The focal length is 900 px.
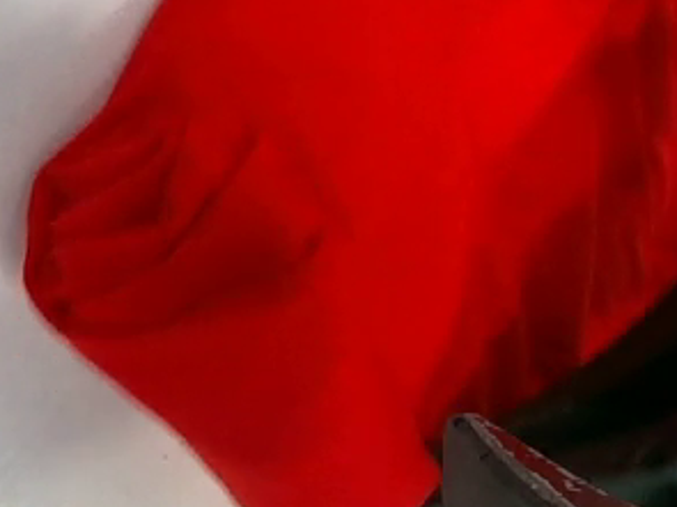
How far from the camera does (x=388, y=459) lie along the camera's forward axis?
24.7 centimetres

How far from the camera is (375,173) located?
0.25 metres

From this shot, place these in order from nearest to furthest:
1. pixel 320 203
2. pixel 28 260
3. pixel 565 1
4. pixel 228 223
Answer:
1. pixel 28 260
2. pixel 228 223
3. pixel 320 203
4. pixel 565 1

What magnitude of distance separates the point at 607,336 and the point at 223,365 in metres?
0.18

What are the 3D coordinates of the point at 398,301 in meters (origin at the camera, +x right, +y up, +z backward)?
(0.017, -0.015, -0.274)

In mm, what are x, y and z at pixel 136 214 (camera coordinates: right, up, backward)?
(-48, 9, -209)

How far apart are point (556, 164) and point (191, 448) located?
15.9cm

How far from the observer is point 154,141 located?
0.681 ft

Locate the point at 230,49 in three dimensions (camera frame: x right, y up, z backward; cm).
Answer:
(-2.6, 4.9, -21.7)

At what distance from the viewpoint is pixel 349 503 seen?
0.24 m

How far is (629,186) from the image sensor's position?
1.120ft

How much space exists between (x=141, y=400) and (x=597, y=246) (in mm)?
189

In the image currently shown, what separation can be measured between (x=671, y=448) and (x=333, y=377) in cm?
9.1

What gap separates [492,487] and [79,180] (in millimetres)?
120

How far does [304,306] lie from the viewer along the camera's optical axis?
23.6cm

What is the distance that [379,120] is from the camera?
0.816 ft

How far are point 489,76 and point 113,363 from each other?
0.452ft

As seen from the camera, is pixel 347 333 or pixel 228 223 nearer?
pixel 228 223

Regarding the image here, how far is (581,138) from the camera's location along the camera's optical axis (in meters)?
0.32

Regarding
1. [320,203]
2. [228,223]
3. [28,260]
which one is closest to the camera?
[28,260]

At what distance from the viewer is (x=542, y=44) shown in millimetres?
281

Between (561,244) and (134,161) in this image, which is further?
(561,244)

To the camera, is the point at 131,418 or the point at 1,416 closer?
the point at 1,416
